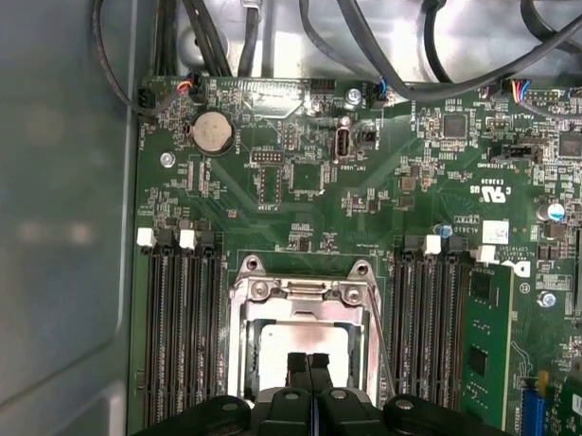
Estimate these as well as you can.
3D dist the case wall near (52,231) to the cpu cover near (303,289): 110 millimetres.
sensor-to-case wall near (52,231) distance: 134 millimetres.
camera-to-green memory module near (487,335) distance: 165 millimetres.
